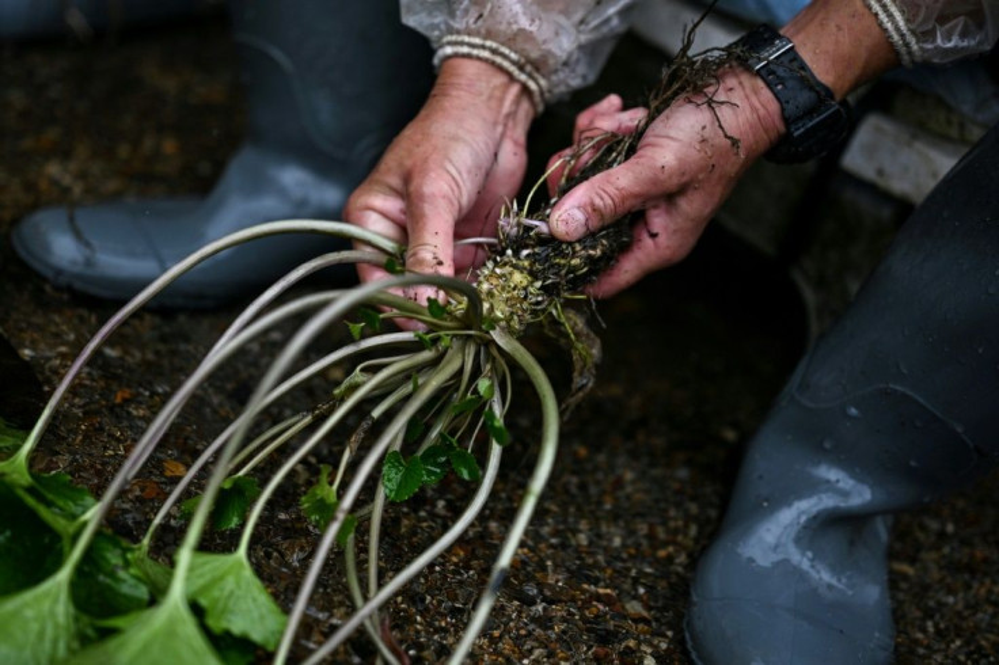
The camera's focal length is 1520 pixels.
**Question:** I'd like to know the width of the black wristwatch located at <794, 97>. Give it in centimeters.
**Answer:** It's about 4.2 centimeters across.

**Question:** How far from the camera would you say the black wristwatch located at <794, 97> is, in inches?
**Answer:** About 27.1 inches from the camera.

